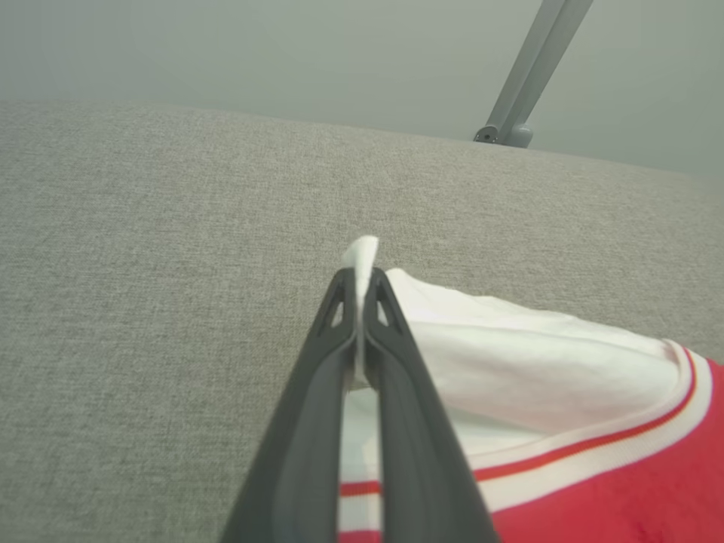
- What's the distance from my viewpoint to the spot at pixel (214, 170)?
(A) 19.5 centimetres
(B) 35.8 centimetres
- (A) 19.5 centimetres
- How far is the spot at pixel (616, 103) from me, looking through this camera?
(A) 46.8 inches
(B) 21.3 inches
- (B) 21.3 inches
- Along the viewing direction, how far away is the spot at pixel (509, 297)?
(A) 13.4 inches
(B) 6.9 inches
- (B) 6.9 inches
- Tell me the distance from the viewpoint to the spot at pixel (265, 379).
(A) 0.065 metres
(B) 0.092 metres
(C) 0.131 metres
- (C) 0.131 metres
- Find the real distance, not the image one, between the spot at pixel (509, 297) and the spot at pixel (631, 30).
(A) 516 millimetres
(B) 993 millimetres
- (A) 516 millimetres
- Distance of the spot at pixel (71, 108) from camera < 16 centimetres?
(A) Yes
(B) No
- (B) No
